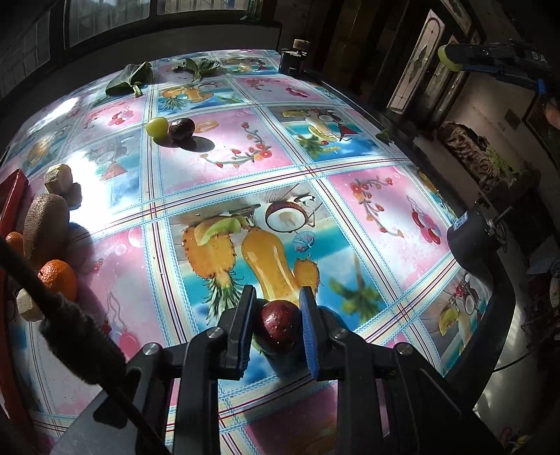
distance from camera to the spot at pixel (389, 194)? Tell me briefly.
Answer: Around 20.0 centimeters.
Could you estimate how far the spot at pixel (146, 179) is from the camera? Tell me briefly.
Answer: Maybe 15.8 centimeters.
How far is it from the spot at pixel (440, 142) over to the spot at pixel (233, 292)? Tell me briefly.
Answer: Estimated: 392.1 centimeters.
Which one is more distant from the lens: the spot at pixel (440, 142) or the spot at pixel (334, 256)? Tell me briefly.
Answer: The spot at pixel (440, 142).
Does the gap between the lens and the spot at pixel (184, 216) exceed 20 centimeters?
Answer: no
